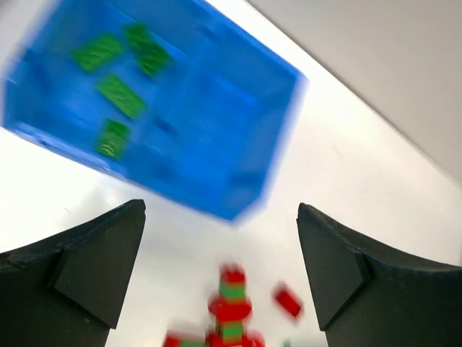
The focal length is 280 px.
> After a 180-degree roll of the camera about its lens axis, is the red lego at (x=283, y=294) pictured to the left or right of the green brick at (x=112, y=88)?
left
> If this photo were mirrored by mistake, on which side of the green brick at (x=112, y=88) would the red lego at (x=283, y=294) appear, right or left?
left
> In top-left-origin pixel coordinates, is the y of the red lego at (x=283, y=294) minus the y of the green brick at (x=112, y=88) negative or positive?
positive
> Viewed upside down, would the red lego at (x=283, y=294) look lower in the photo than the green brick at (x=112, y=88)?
no
